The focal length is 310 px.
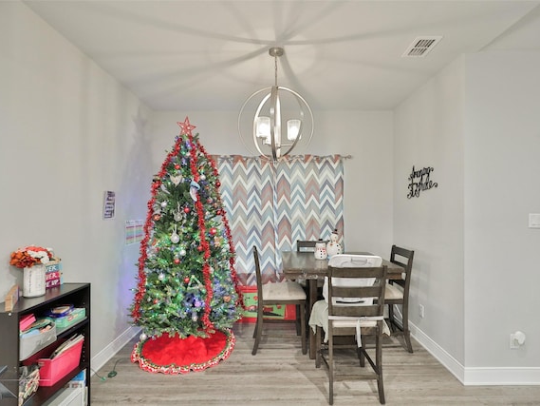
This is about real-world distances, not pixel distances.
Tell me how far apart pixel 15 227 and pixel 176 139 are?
138cm

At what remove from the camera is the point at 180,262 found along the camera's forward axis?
272 cm

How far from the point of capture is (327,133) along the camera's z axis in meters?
3.93

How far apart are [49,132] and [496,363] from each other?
146 inches

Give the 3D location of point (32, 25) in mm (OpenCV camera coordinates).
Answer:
(-1485, -1112, 1972)

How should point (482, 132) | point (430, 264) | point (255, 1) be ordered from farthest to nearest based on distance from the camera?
1. point (430, 264)
2. point (482, 132)
3. point (255, 1)

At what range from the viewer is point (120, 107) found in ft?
10.1

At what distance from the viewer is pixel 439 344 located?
2760mm

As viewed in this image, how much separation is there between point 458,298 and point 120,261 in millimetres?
3062

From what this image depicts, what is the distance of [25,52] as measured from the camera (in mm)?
1918

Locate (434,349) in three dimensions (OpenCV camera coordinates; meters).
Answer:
(1.51, 1.34, 2.83)

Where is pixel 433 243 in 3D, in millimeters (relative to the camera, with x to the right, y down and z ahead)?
(1523, 380, 2873)

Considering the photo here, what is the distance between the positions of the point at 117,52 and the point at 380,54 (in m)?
2.08

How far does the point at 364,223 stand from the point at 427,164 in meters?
1.14

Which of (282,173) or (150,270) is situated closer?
(150,270)

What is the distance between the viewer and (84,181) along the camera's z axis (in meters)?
2.52

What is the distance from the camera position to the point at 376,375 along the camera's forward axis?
2193 millimetres

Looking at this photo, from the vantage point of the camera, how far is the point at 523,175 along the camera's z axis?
239cm

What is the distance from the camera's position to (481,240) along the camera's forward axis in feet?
7.94

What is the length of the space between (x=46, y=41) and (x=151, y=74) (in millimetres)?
867

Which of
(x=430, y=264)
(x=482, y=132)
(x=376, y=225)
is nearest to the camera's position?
(x=482, y=132)

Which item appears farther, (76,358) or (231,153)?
(231,153)

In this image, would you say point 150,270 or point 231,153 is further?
point 231,153
